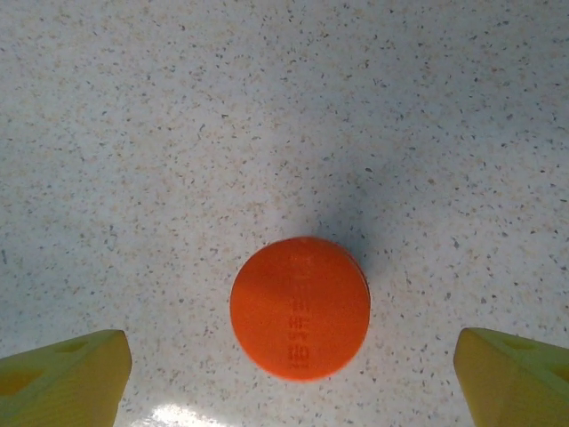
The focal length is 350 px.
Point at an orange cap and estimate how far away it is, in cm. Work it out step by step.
Location: (299, 302)
Edge pixels: (283, 240), (318, 378)
Apparent span = √((318 − 283)² + (378 − 240)²) = 142 px
Real span ≈ 4.9 cm
Distance from the camera = focal length × real span / apparent span = 350 × 4.9 / 142 = 12.1 cm
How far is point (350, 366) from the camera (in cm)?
22.1
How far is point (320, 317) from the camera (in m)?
0.12
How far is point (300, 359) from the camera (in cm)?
12.0
